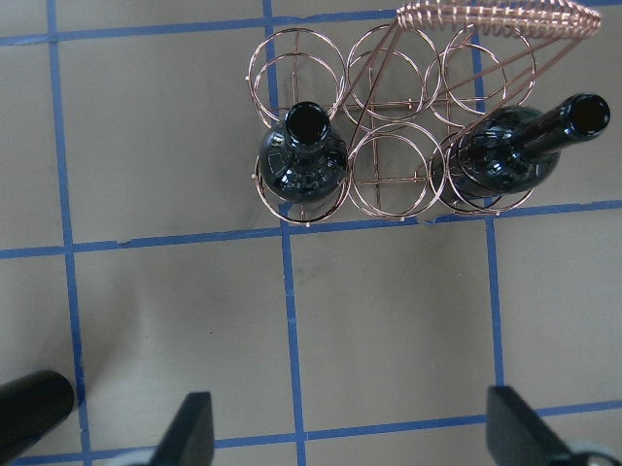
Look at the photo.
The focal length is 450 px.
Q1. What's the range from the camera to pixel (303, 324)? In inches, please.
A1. 20.3 inches.

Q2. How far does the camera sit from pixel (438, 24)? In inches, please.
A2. 7.7 inches.

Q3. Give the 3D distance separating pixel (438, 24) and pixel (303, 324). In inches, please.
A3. 15.1 inches.

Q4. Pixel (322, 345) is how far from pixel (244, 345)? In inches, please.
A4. 3.5 inches.

